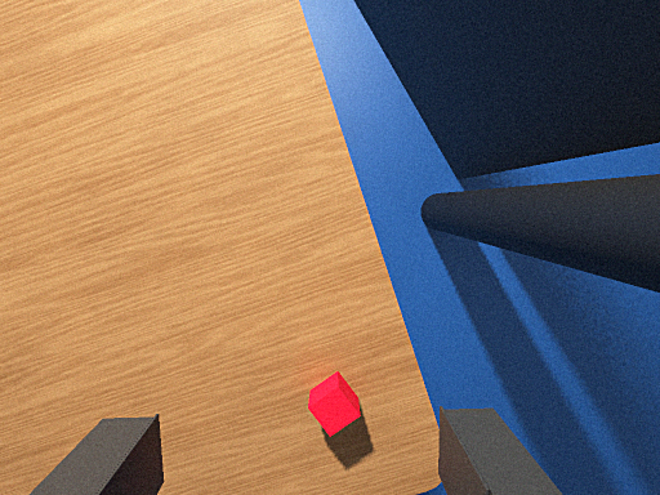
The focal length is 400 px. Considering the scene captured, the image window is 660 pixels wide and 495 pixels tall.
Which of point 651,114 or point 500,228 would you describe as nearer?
point 651,114

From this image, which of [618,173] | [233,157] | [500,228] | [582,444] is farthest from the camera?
[582,444]

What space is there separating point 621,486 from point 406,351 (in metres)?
1.245

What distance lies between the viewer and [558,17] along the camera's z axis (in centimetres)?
38.7

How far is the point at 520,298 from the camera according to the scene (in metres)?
0.996

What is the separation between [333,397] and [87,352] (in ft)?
0.452

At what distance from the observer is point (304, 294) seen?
213 mm

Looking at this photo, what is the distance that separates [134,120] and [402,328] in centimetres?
17.7

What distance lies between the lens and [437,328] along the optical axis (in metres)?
1.009

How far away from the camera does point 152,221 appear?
21.0 centimetres

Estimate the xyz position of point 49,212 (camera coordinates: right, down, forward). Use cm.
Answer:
(-14.8, -1.9, 21.1)

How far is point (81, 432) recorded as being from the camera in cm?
22.5

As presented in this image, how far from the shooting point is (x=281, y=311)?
0.704ft

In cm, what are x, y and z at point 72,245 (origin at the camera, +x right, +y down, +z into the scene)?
(-13.7, -0.1, 21.2)

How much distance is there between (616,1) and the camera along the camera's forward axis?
1.057ft

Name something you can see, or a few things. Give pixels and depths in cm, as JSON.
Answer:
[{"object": "cube", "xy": [334, 404], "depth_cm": 20.0}]

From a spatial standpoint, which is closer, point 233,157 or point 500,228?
point 233,157

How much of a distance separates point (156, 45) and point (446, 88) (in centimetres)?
63.0
